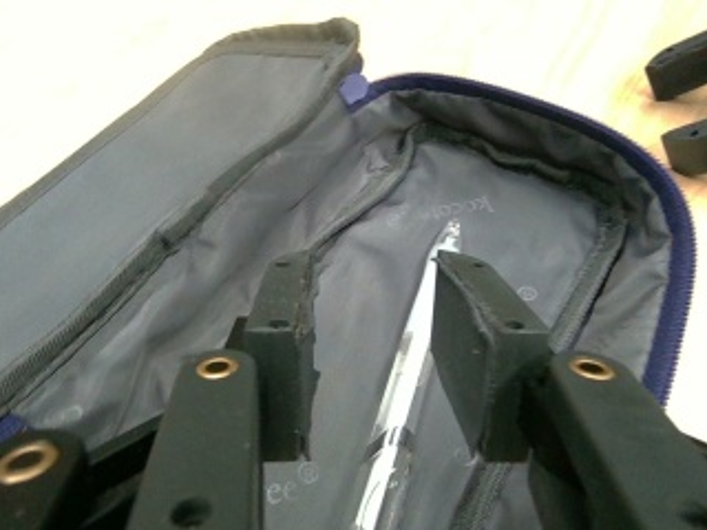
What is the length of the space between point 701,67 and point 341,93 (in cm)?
17.1

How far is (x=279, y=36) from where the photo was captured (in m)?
0.22

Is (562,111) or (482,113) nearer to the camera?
(562,111)

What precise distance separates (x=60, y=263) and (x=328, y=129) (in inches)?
4.19

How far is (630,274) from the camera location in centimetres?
15.9

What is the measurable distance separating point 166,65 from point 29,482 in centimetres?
25.0

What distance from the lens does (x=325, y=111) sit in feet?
0.60

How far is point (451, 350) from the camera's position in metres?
0.10

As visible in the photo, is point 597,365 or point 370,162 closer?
point 597,365

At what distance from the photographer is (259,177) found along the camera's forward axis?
168 millimetres

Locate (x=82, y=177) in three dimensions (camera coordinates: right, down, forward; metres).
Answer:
(-0.109, -0.035, 0.186)

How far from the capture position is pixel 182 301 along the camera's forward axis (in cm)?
15.2

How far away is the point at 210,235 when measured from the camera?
0.16 metres

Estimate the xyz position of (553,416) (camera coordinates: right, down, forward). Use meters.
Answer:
(0.027, 0.020, 0.066)

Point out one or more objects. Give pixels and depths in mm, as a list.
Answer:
- silvery pen (416,332): 170 mm

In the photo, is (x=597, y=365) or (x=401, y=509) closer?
(x=597, y=365)

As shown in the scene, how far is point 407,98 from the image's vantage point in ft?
0.65

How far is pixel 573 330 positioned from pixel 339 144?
0.358ft
